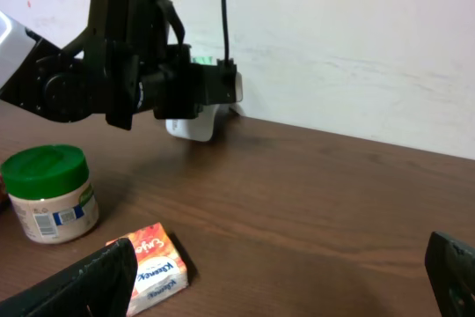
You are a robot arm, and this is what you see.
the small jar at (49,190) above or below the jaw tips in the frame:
above
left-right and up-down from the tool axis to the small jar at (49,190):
left by 20.4 cm, down by 6.0 cm
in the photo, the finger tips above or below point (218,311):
above
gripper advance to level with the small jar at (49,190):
14.4 cm
